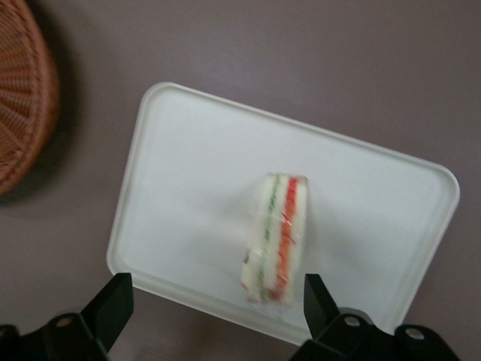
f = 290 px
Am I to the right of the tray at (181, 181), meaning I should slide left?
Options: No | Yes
Yes
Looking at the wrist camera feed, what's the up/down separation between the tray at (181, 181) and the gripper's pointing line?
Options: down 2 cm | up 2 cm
up 2 cm
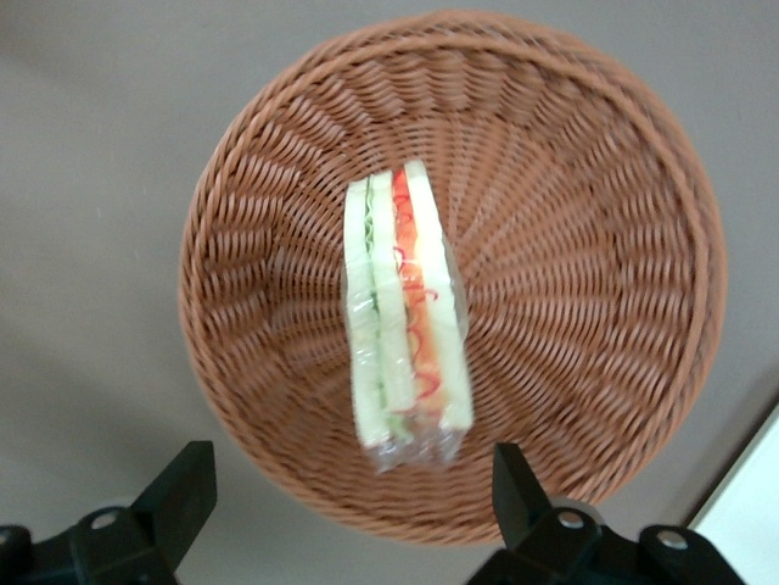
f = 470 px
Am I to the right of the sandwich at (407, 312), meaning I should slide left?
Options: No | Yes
No
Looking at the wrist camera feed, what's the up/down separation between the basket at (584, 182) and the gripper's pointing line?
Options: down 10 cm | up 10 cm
up 10 cm
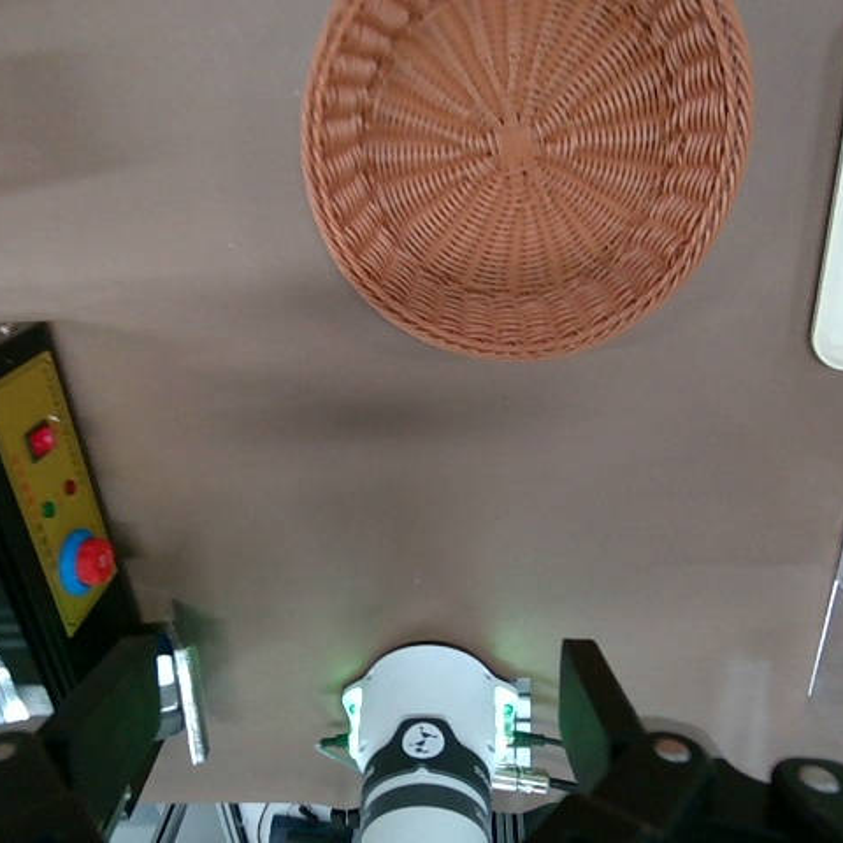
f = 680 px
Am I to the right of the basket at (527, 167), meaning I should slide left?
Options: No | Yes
No
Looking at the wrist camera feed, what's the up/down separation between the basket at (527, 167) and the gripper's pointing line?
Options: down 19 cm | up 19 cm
up 19 cm
